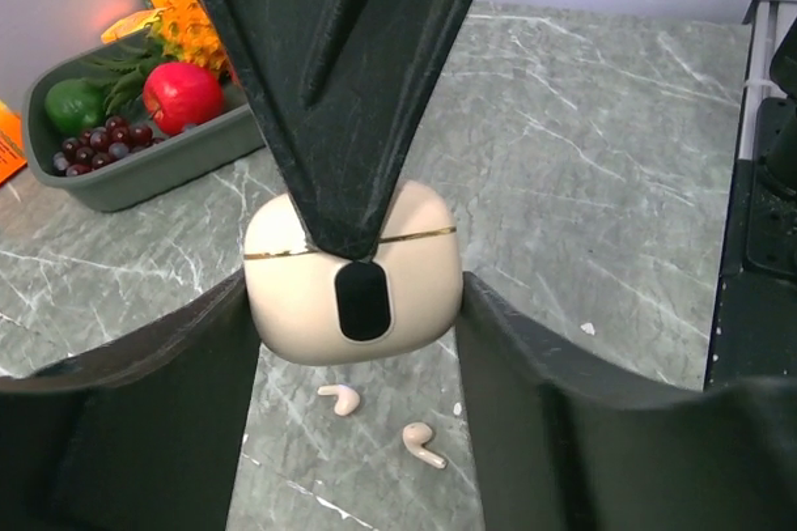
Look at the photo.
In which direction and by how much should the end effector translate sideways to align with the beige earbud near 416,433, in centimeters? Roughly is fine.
3cm to the right to line up with the beige earbud near 416,433.

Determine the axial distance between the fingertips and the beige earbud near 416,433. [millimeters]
Still 17mm.

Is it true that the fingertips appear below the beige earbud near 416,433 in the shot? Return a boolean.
False.

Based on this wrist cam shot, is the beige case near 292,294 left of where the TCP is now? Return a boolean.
true

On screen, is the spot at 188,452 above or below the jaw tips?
The spot at 188,452 appears below the jaw tips in the photo.

